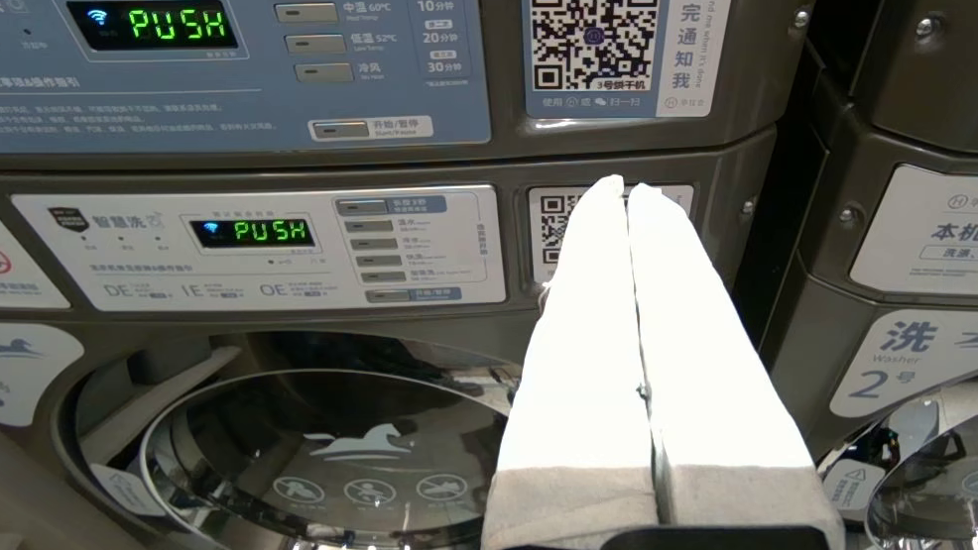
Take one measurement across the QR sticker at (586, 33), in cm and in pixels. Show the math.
Actual size ≈ 6.1 cm
Edges: (533, 33), (658, 33)
Size in the image = 658 - 533 = 125 px
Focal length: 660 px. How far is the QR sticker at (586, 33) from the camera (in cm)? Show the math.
Depth = focal length × actual size / size in the image = 660 × 6.1 / 125 = 32.2 cm
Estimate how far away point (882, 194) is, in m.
0.411
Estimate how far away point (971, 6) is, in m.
0.322
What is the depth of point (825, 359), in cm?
52.7
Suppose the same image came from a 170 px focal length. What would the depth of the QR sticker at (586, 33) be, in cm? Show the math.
Depth = focal length × actual size / size in the image = 170 × 6.1 / 125 = 8.3 cm
